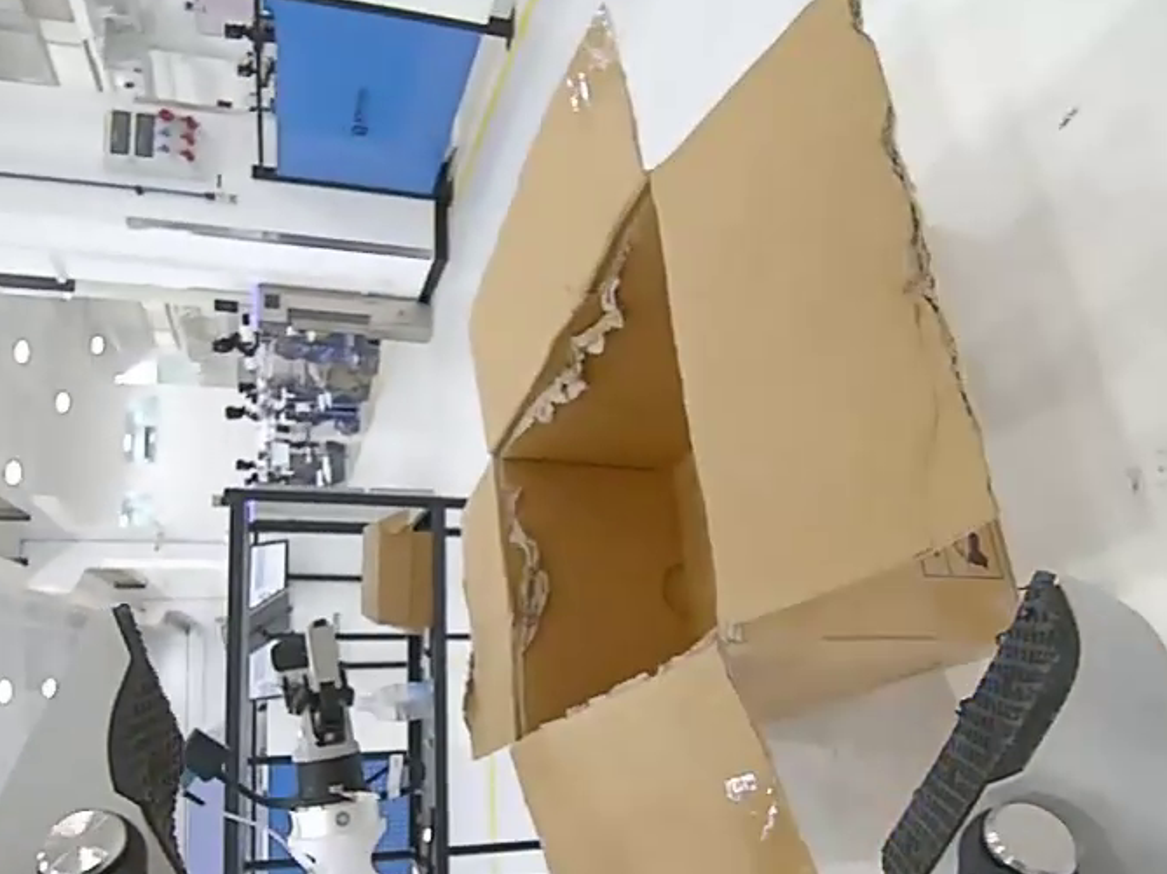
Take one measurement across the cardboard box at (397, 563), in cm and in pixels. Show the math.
Real size ~ 22.5 cm
Opposite edges: (395, 626), (400, 511)
Size in the image = sqrt((400 - 395)**2 + (626 - 511)**2) = 115 px
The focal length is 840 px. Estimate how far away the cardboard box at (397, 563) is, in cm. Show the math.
Distance from the camera = focal length * real size / size in the image = 840 * 22.5 / 115 = 164.3 cm
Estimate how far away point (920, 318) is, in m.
0.267
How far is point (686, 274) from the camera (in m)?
0.374
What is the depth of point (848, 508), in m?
0.288
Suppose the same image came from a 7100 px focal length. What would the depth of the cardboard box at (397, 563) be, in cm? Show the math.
Distance from the camera = focal length * real size / size in the image = 7100 * 22.5 / 115 = 1389.1 cm
